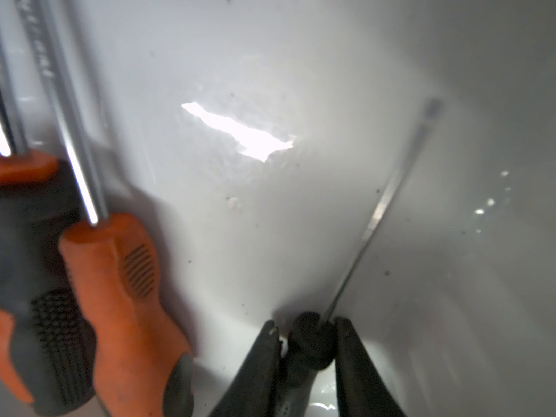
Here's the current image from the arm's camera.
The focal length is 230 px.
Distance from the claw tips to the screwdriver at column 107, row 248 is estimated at 3.0 in.
